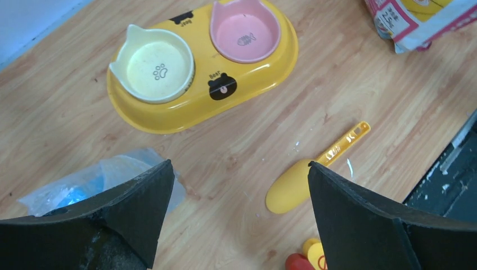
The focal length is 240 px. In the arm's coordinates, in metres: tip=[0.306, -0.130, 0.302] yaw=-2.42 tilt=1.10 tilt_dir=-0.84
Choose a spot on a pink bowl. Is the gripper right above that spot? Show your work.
Pink bowl: pixel (246, 33)
Where the gripper would land: (241, 181)
Error right in the picture ≈ 0.005 m
Error up in the picture ≈ 0.279 m
Picture right, in the arm's axes = (cos(yaw), sin(yaw)) = (cos(-2.42), sin(-2.42)) = (-0.751, -0.661)
Picture up, in the arm's axes = (-sin(yaw), cos(yaw)) = (0.661, -0.751)
Move = error right · picture right + error up · picture up = 0.005 · (-0.751, -0.661) + 0.279 · (0.661, -0.751) = (0.181, -0.213) m
Goal = tip + move = (0.306, -0.130) + (0.181, -0.213) = (0.487, -0.343) m
Distance to move = √(0.181² + (-0.213)²) = 0.280 m
Lined up (within 0.02 m)? 0.280 ≥ 0.02, so no
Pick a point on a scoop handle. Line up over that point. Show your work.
Scoop handle: pixel (361, 129)
Where the gripper would land: (241, 181)
Error right in the picture ≈ 0.216 m
Error up in the picture ≈ 0.094 m
Picture right, in the arm's axes = (cos(yaw), sin(yaw)) = (cos(-2.42), sin(-2.42)) = (-0.751, -0.661)
Picture up, in the arm's axes = (-sin(yaw), cos(yaw)) = (0.661, -0.751)
Move = error right · picture right + error up · picture up = 0.216 · (-0.751, -0.661) + 0.094 · (0.661, -0.751) = (-0.100, -0.213) m
Goal = tip + move = (0.306, -0.130) + (-0.100, -0.213) = (0.206, -0.343) m
Distance to move = √((-0.100)² + (-0.213)²) = 0.235 m
Lined up already (within 0.02 m)? 0.235 ≥ 0.02, so no
